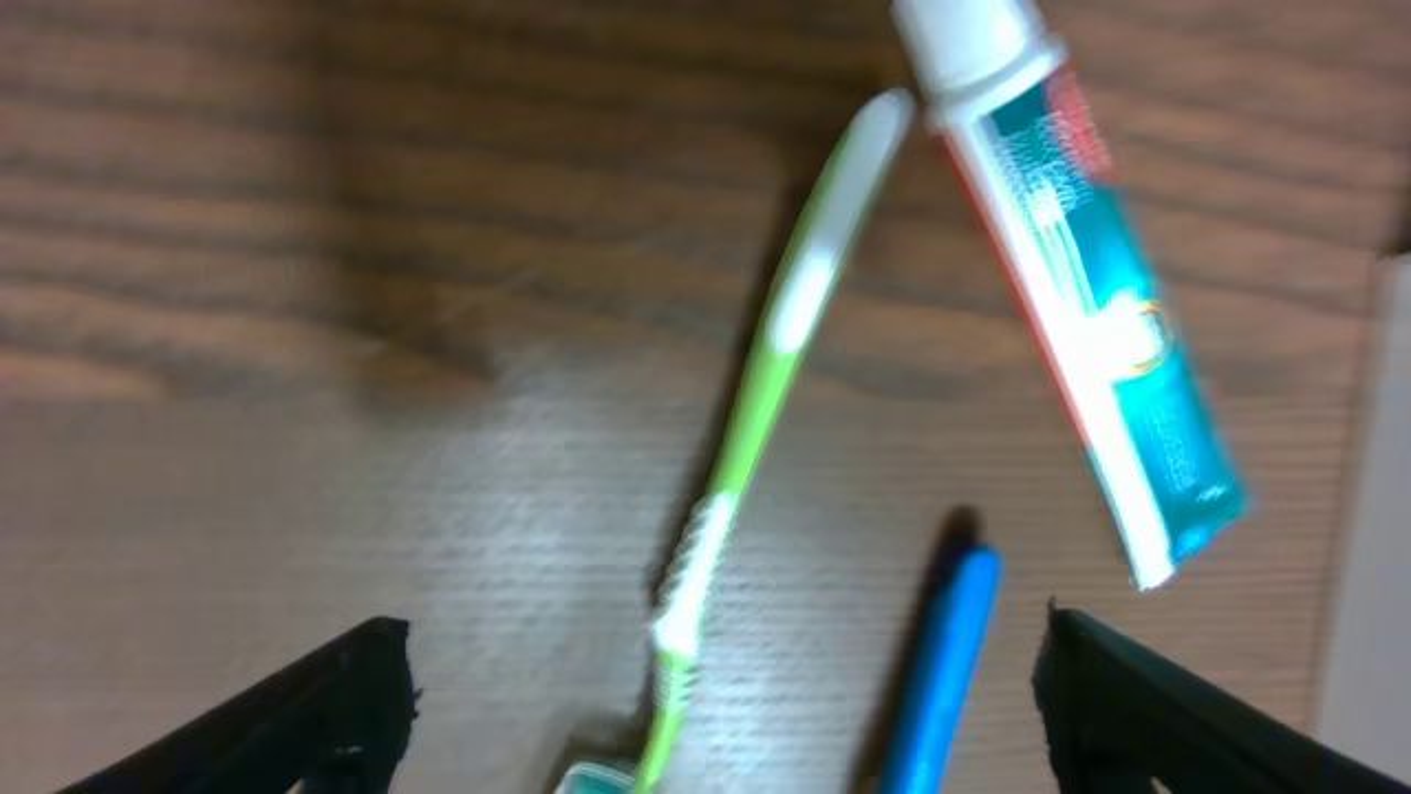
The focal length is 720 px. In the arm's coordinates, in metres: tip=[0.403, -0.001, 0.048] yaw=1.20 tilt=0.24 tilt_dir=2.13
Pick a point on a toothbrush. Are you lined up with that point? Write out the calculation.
Toothbrush: pixel (834, 210)
Spot straight below the gripper: (665, 484)
Gap right in the picture ≈ 0.030 m
Gap up in the picture ≈ 0.057 m
Picture right, in the arm's axes = (cos(yaw), sin(yaw)) = (cos(1.20), sin(1.20)) = (0.362, 0.932)
Picture up, in the arm's axes = (-sin(yaw), cos(yaw)) = (-0.932, 0.362)
Move = gap right × picture right + gap up × picture up = 0.030 × (0.362, 0.932) + 0.057 × (-0.932, 0.362) = (-0.042, 0.049) m
Goal = tip + move = (0.403, -0.001) + (-0.042, 0.049) = (0.361, 0.048) m
Distance to move = √((-0.042)² + 0.049²) = 0.065 m
Lined up (within 0.02 m)? 0.065 ≥ 0.02, so no
